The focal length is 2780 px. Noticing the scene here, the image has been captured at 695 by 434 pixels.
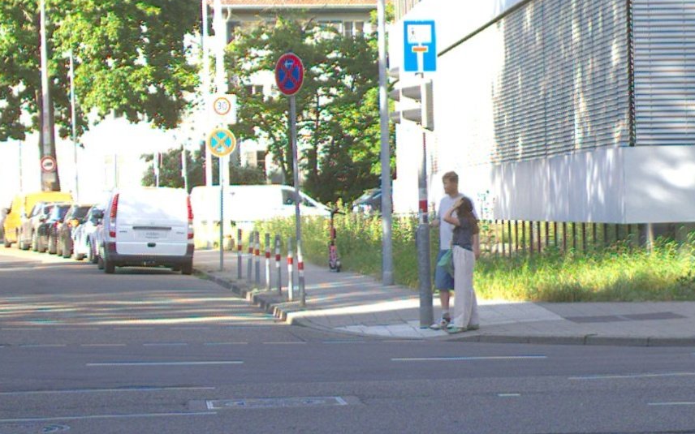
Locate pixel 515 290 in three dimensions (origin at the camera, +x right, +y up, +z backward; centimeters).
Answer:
(225, -99, -3741)

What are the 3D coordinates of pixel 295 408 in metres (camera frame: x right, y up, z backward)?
(-0.36, -1.34, -19.64)

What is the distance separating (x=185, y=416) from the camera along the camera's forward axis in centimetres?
1917

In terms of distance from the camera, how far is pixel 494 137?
66447 millimetres

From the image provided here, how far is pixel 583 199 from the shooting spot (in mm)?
49505

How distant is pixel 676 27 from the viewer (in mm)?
42078

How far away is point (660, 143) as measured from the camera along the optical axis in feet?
137

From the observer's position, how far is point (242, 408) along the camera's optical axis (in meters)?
19.9

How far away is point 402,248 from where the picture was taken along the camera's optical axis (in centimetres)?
5174

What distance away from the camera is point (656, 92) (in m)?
42.3

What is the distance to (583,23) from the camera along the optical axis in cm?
4992

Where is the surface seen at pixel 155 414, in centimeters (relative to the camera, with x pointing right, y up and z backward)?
(-133, -135, -1925)
